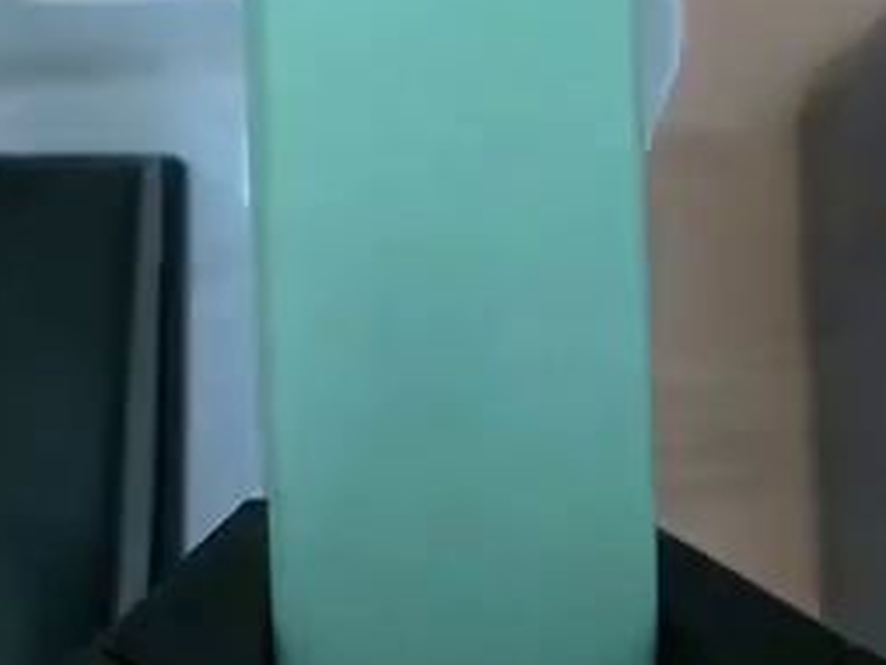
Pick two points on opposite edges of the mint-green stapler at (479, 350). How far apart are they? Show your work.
Actual size ~ 2.7 cm
Edge pixels: (263, 354), (648, 347)
Size in the image = sqrt((648 - 263)**2 + (354 - 347)**2) = 385 px
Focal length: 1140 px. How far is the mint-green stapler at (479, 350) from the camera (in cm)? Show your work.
Distance = focal length * actual size / size in the image = 1140 * 2.7 / 385 = 8.0 cm
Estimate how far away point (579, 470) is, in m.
0.079
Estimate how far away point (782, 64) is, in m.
0.233
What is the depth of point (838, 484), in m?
0.237
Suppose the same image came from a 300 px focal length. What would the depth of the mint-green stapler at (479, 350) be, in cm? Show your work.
Distance = focal length * actual size / size in the image = 300 * 2.7 / 385 = 2.1 cm
